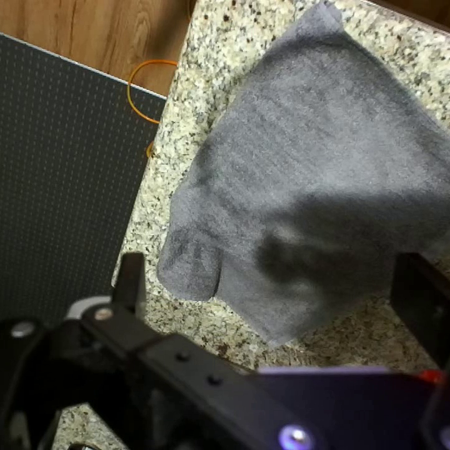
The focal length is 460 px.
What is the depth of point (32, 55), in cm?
144.0
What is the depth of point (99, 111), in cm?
149.3
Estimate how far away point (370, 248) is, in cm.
59.8
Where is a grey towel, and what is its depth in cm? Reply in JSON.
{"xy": [332, 183], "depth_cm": 56.6}
